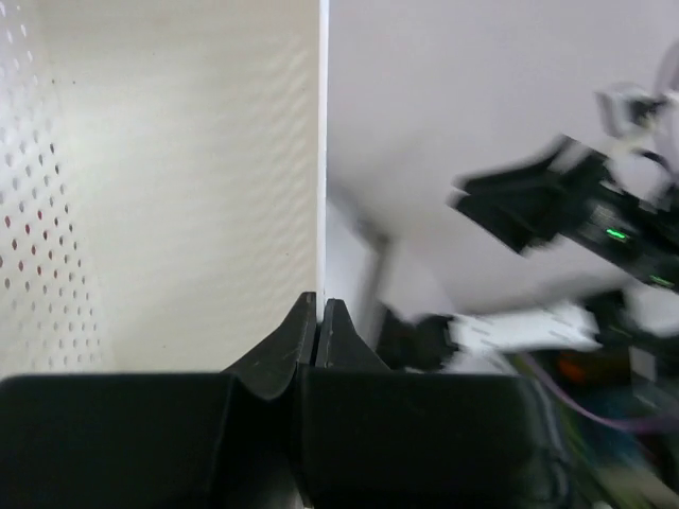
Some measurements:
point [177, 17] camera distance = 0.168 metres
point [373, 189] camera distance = 0.841 metres
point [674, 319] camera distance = 0.556 metres
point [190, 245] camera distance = 0.206 metres
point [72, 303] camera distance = 0.202 metres
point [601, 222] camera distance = 0.360 metres
